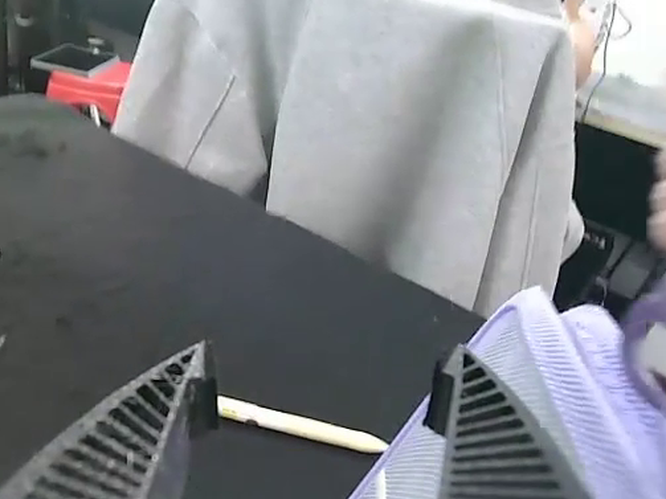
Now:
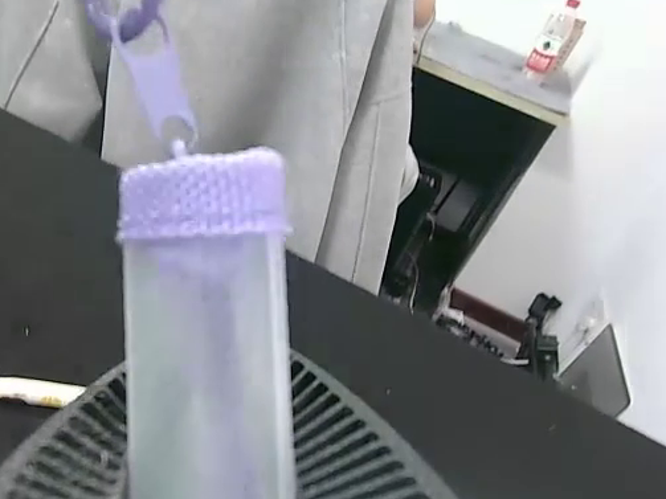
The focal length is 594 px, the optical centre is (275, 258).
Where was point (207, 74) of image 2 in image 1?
[364, 133]
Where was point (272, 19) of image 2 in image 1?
[428, 78]
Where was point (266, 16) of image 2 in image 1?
[422, 76]
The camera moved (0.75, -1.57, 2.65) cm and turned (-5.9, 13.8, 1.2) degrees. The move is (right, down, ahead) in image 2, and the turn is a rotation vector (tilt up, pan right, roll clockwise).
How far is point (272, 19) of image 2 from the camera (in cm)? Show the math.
Same point in image 1: (428, 78)
Lens distortion: small
Corrected for the turn = (428, 78) rotated by (5.9, -13.8, -1.2) degrees = (280, 14)
Shift in x = 280 - 272 = 8 px, too small to triangulate
Estimated depth: about 58.8 cm
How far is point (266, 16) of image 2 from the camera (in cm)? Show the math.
Same point in image 1: (422, 76)
Lens distortion: small
Corrected for the turn = (422, 76) rotated by (5.9, -13.8, -1.2) degrees = (274, 11)
Shift in x = 274 - 266 = 8 px, too small to triangulate
Estimated depth: about 58.7 cm
